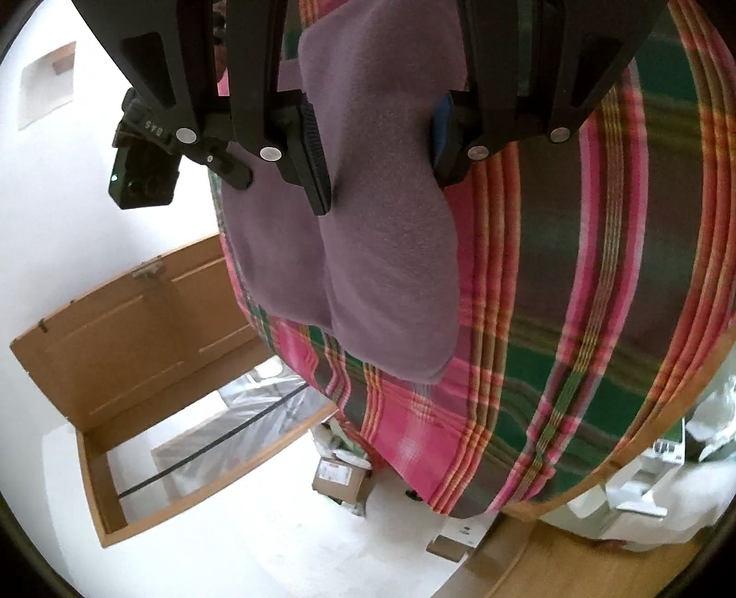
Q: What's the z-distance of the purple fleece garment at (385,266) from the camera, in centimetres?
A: 11.3
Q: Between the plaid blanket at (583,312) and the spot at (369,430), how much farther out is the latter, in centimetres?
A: 21.8
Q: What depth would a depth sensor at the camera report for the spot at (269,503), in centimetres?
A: 87.2
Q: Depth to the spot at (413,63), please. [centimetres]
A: 8.2
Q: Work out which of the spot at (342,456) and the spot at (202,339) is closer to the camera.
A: spot at (342,456)
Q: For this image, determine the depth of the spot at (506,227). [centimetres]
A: 15.1
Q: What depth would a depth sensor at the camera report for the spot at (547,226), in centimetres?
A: 13.2
